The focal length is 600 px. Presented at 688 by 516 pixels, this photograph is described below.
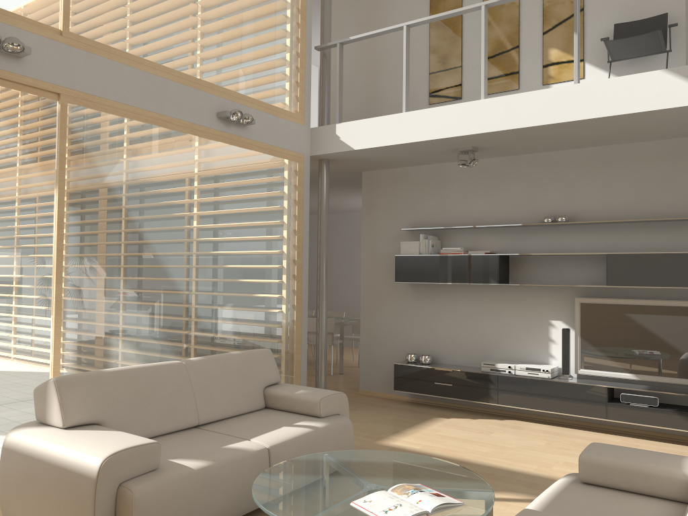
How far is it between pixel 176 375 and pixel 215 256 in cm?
160

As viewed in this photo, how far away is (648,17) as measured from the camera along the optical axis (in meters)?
5.54

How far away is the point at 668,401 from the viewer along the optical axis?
5.35 metres

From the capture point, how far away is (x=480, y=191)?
643cm

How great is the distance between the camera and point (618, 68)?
5.68 m

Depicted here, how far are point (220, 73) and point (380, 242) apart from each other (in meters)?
2.79

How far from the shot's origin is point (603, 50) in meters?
5.76

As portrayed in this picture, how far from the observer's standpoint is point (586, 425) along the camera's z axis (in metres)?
5.72

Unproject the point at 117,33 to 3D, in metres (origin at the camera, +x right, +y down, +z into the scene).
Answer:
(-1.70, -1.68, 4.47)

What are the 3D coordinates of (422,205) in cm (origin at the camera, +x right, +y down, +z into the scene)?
(90, -60, 682)

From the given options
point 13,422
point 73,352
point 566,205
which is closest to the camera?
point 13,422

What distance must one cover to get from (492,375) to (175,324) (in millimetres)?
3135

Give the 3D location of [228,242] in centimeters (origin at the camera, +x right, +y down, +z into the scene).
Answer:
(-105, -14, 539)

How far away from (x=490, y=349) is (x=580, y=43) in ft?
10.5

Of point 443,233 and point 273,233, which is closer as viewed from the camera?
point 273,233

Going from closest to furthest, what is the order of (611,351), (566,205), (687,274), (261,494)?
1. (261,494)
2. (687,274)
3. (611,351)
4. (566,205)

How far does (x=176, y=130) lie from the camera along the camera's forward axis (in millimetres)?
4912

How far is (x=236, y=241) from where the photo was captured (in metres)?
5.48

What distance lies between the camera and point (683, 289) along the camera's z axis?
5305mm

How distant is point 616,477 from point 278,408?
2.35 metres

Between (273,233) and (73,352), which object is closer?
(73,352)

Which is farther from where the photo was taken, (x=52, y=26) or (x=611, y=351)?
(x=611, y=351)

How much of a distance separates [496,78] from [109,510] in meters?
5.45
